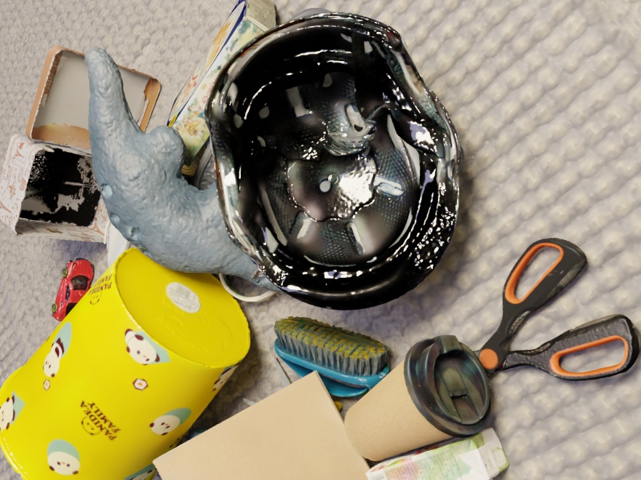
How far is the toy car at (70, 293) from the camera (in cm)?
105.1
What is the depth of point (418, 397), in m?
0.58
